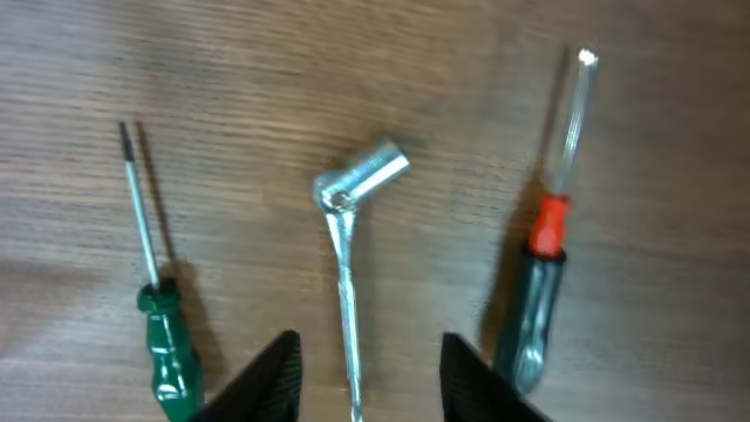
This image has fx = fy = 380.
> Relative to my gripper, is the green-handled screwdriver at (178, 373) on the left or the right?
left
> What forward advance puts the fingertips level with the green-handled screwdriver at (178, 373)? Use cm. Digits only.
4.5
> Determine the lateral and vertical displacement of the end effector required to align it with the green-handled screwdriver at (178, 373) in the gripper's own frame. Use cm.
8.2 left, then 5.9 down
